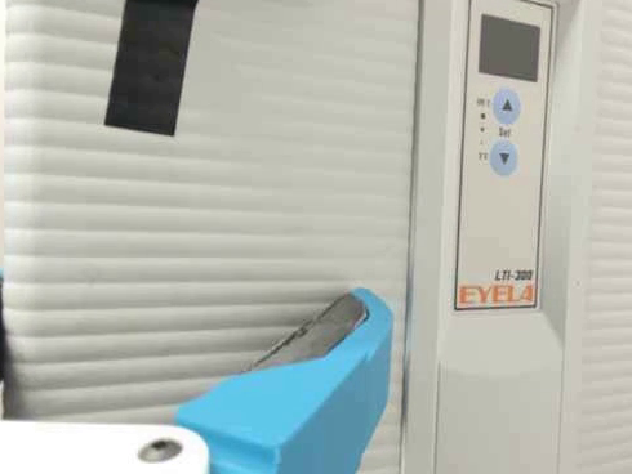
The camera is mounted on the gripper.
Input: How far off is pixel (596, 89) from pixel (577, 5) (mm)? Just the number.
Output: 23
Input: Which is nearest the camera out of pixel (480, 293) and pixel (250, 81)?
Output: pixel (250, 81)
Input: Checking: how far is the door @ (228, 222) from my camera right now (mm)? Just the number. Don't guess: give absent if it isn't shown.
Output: 122
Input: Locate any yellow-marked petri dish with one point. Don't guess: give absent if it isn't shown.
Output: absent
